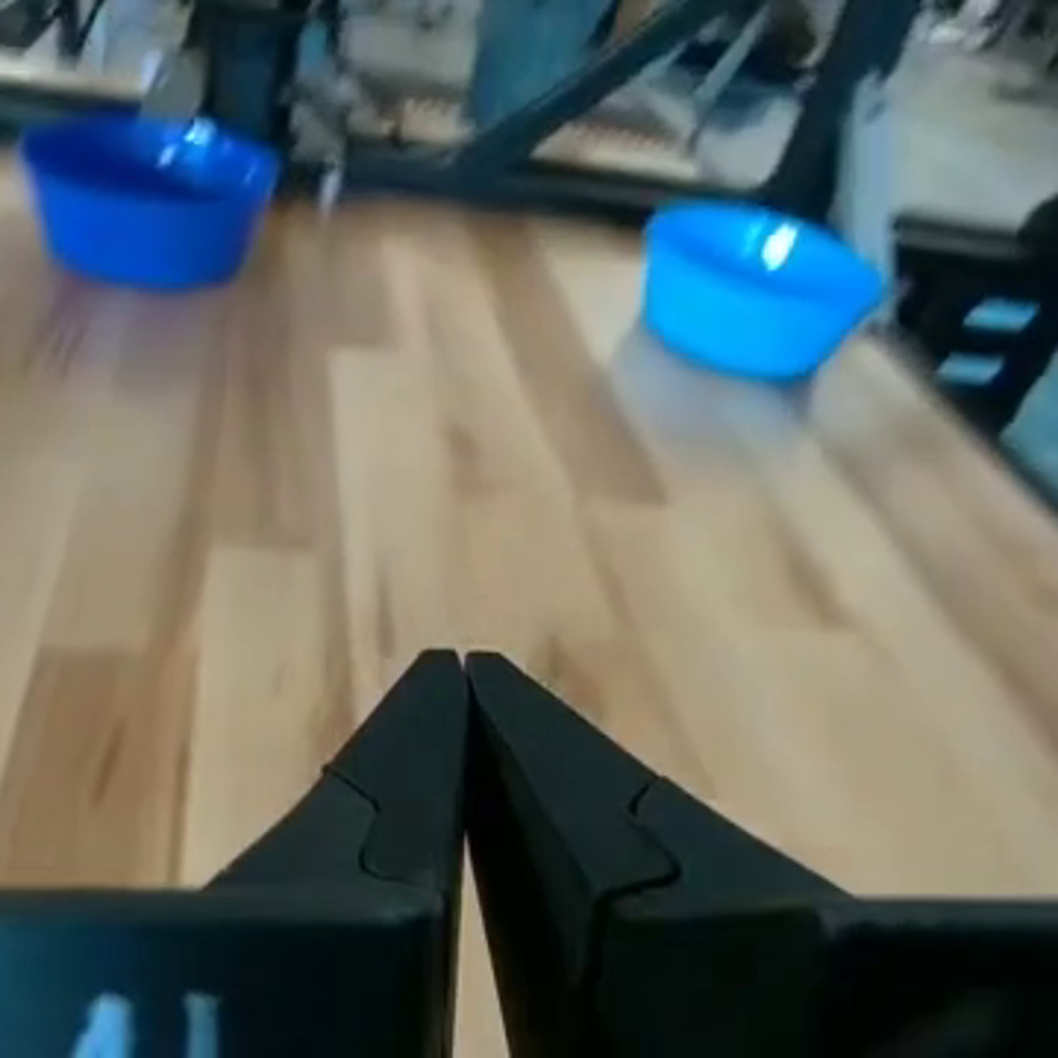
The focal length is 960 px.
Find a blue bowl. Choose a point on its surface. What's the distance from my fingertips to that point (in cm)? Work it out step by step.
Where the fingertips would meet: pixel (477, 704), depth ≈ 11.0 cm
Blue bowl: pixel (201, 171), depth ≈ 49.0 cm
Forward = object depth - fingertip depth = 49.0 - 11.0 = 38.0 cm
Right of the fingertips ≈ -10.7 cm
Down from the fingertips ≈ -20.8 cm
Straight-line distance = sqrt(forward^2 + right^2 + down^2) = sqrt(38.0^2 + (-10.7)^2 + (-20.8)^2) = 44.6 cm
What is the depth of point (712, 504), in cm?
37.6
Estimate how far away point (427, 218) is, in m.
0.573
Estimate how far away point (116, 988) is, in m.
0.035
